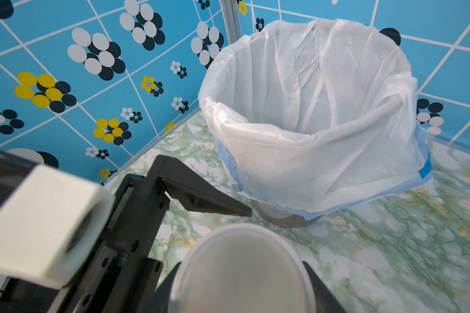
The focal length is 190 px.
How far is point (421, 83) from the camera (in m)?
0.423
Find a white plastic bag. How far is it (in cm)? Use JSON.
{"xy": [308, 90], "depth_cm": 34.9}
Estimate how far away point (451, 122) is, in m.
0.426
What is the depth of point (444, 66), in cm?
38.1
